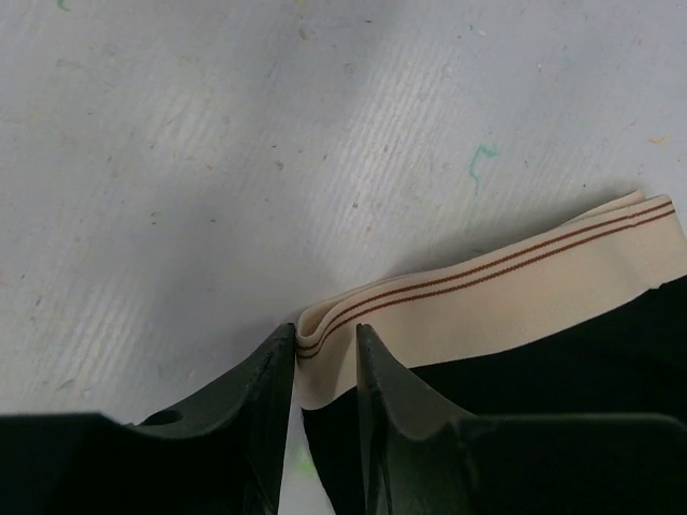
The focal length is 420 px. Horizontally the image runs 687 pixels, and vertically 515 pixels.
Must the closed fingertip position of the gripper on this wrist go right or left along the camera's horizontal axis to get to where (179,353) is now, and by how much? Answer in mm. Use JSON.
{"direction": "left", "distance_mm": 52}

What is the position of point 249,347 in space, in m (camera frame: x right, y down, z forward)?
(-0.037, 0.031, 0.153)

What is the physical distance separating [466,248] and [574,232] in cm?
4.2

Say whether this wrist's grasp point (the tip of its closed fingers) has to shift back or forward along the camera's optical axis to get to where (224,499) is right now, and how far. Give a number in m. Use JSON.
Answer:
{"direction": "back", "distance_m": 0.087}

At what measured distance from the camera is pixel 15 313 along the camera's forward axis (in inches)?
5.10

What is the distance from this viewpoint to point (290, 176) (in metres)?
0.15

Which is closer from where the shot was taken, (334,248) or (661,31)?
(334,248)

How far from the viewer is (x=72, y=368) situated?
0.449 feet

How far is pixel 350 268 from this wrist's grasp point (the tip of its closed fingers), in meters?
0.03

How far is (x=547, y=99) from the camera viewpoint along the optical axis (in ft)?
0.56

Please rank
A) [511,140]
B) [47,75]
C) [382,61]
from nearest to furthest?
1. [47,75]
2. [382,61]
3. [511,140]

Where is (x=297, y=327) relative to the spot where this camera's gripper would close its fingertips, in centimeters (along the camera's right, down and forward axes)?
(-1.1, 0.0, 0.5)

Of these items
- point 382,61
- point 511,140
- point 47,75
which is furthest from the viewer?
point 511,140

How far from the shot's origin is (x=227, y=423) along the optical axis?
0.221ft

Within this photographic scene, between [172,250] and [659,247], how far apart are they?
19.3 cm

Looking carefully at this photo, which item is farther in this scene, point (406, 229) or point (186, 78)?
point (406, 229)

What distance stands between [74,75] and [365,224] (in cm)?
10.3

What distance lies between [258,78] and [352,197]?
5.1cm

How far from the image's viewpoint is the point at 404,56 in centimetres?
15.1

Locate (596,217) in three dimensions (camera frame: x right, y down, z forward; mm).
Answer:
(98, -17, 165)

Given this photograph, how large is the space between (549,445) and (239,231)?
0.13 m

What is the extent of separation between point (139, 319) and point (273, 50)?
0.10 meters

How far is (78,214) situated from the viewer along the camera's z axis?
130mm

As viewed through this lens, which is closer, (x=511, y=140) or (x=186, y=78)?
(x=186, y=78)

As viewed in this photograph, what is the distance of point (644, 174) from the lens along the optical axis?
0.633 feet

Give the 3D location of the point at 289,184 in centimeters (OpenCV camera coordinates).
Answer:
(-2.1, -2.7, 14.7)

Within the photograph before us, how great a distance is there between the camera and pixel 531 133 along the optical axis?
172 mm
